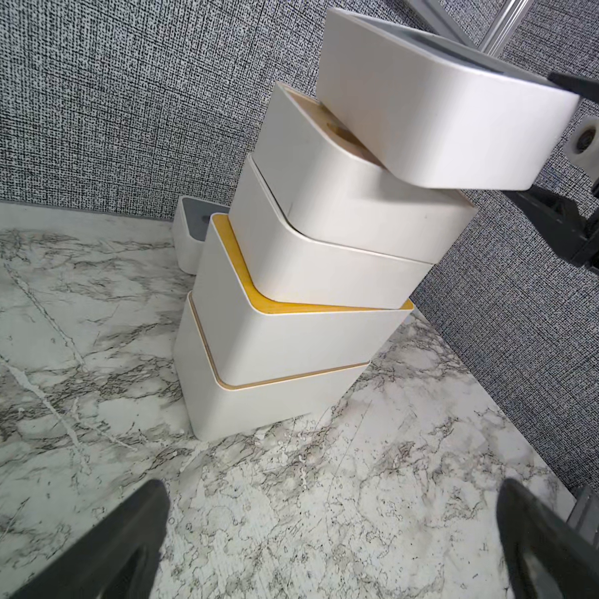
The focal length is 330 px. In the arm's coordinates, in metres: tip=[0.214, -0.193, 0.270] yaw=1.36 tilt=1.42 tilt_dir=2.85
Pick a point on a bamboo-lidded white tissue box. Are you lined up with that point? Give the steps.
Bamboo-lidded white tissue box: pixel (343, 200)
Where the gripper would land if lowered straight down: below the picture
Offset right in the picture ~ 0.002 m
Offset up in the picture ~ 0.171 m
Picture right, in the arm's axes = (cos(yaw), sin(yaw)) = (cos(1.36), sin(1.36)) = (0.209, 0.978)
Picture up, in the arm's axes = (-sin(yaw), cos(yaw)) = (-0.978, 0.209)
Move = offset right * picture right + offset up * picture up = 0.002 * (0.209, 0.978) + 0.171 * (-0.978, 0.209) = (-0.167, 0.038) m
Target = tip + move = (0.214, -0.193) + (-0.167, 0.038) = (0.047, -0.155) m
Distance to move = sqrt((-0.167)**2 + 0.038**2) = 0.171 m
Lined up (within 0.02 m)? 0.171 >= 0.02, so no
